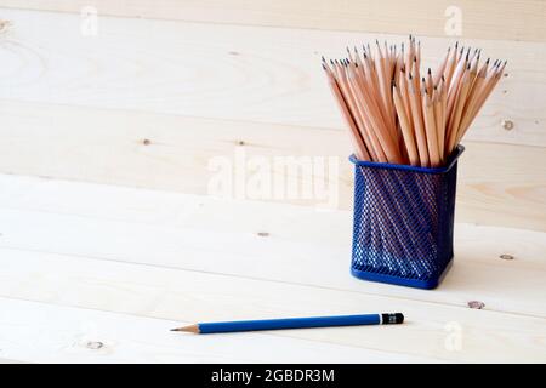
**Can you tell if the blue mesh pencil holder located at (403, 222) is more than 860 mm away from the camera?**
Yep.

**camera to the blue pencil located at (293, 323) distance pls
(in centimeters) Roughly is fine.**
106 cm.

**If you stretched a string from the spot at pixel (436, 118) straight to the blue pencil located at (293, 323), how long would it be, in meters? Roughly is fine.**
0.19 m.

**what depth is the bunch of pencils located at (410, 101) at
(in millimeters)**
1077 mm.

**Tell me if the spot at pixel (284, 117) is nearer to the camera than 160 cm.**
Yep.

